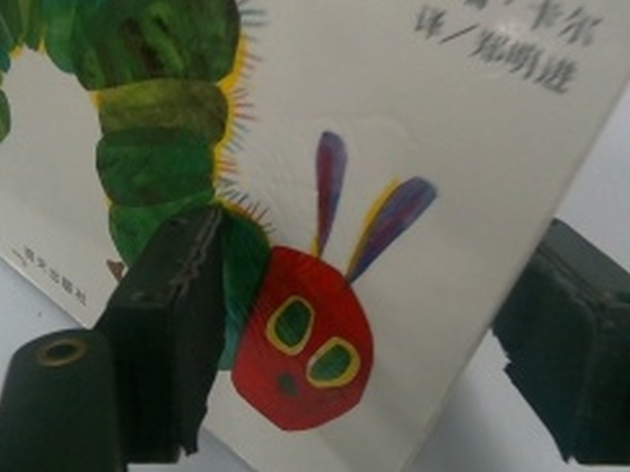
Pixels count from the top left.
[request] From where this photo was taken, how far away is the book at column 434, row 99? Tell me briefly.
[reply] 6.7 centimetres, roughly.
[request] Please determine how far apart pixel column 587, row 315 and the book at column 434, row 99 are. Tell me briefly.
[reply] About 3.2 centimetres apart.
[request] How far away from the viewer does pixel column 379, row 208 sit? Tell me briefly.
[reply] I'd estimate 7.6 centimetres.
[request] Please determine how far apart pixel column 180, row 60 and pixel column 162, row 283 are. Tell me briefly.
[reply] Estimated: 3.6 centimetres.
